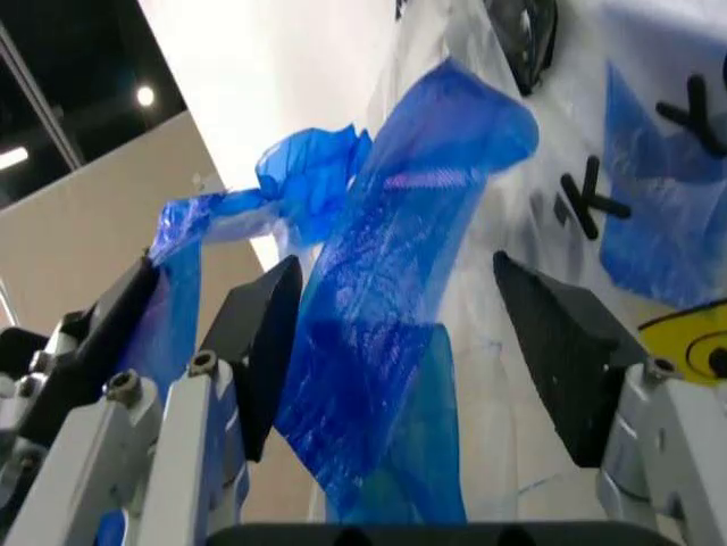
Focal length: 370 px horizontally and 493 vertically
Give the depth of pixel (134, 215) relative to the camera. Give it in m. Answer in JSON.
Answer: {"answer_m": 2.12}
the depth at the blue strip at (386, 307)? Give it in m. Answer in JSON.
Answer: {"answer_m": 0.12}
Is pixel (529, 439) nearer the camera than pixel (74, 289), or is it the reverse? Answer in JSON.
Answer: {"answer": "pixel (529, 439)"}
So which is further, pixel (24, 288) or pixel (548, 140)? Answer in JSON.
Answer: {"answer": "pixel (24, 288)"}
